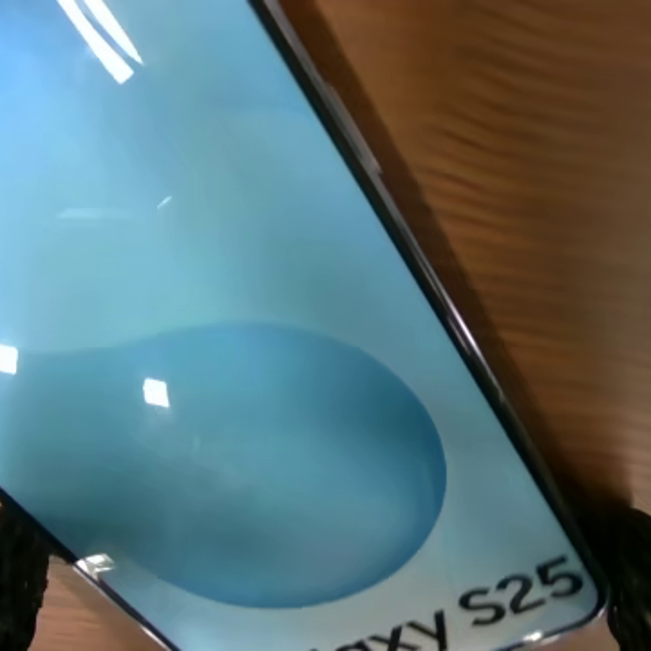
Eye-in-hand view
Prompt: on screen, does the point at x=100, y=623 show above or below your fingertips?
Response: below

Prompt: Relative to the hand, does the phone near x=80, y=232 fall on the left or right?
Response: left

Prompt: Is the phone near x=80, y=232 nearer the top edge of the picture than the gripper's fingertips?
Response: yes

